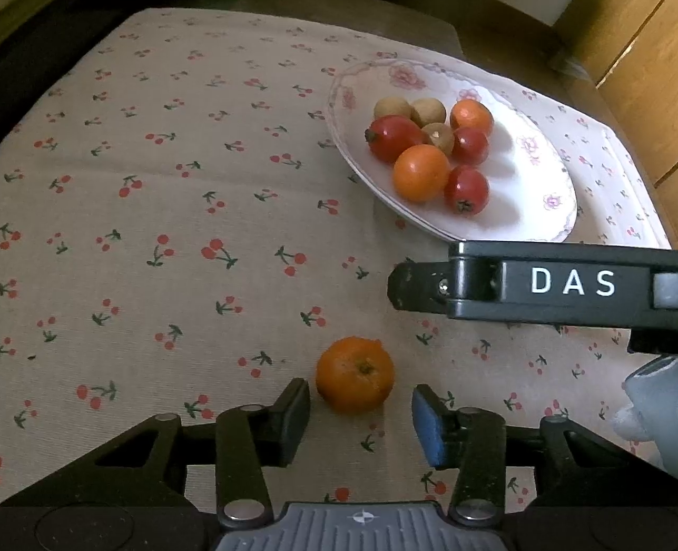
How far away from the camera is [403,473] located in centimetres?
16.2

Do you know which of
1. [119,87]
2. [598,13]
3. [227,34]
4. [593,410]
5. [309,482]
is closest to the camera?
[309,482]

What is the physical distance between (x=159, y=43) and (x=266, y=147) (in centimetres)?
17.1

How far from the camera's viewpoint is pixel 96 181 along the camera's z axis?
0.191 meters

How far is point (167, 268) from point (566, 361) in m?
0.237

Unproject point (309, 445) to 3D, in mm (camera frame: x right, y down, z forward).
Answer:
(-14, 74, 159)

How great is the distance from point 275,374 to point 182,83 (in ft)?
0.731

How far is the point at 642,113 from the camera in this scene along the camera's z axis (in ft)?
2.412

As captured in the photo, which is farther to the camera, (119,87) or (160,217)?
(119,87)

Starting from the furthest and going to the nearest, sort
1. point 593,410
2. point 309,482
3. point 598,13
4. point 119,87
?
point 598,13 > point 119,87 > point 593,410 > point 309,482

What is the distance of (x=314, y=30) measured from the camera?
0.329 metres

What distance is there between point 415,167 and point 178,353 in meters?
0.156

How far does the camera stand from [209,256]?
0.190m

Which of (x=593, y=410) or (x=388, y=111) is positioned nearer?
(x=593, y=410)

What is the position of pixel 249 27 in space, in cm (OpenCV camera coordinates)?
(-8.7, -23.5, 31.3)

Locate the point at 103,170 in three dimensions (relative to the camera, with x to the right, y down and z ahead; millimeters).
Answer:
(-139, -63, 196)

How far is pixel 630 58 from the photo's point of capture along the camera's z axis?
29.73 inches

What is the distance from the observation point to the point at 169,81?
0.250 metres

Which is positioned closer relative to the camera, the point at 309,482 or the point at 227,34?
the point at 309,482

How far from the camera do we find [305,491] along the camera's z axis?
14.9 centimetres

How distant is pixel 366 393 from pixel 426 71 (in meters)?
0.256

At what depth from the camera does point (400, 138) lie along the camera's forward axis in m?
0.228

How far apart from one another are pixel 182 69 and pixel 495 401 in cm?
31.6
